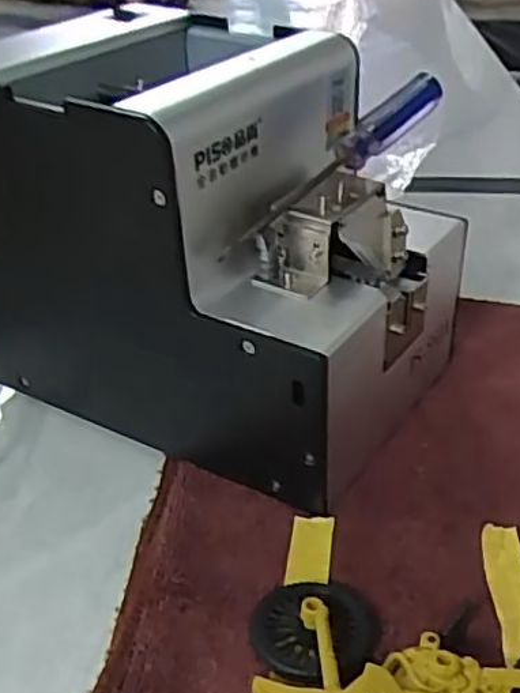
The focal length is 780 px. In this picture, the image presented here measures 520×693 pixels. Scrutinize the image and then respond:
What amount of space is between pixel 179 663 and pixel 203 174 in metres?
0.159

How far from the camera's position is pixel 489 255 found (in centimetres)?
47.9

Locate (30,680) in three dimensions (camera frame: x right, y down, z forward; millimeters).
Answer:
(-75, 110, 254)

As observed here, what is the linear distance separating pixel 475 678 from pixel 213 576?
0.097 m

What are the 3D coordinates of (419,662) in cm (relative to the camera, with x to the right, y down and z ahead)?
(4.8, 9.6, 22.6)

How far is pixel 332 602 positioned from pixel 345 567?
2.3 cm

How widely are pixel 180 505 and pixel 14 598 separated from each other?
0.067 m

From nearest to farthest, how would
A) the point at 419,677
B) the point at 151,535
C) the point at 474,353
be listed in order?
1. the point at 419,677
2. the point at 151,535
3. the point at 474,353

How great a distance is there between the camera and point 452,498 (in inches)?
11.83

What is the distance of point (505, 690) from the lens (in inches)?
8.62

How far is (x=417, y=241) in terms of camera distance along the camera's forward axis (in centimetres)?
35.3

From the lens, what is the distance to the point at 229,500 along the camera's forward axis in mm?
302

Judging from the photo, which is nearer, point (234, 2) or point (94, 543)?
point (94, 543)

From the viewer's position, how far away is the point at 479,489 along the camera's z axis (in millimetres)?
303

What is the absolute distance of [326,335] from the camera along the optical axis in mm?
268

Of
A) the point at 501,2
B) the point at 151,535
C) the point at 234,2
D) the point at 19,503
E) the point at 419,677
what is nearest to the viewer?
the point at 419,677

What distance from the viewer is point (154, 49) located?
353 mm

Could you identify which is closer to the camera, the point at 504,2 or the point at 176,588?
the point at 176,588

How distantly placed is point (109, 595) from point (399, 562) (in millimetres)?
106

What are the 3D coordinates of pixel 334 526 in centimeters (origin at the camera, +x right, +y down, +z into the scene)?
(2.8, 6.8, 29.0)

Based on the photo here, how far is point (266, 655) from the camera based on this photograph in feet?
0.782

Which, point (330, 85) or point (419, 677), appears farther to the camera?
point (330, 85)

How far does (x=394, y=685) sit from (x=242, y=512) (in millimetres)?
100
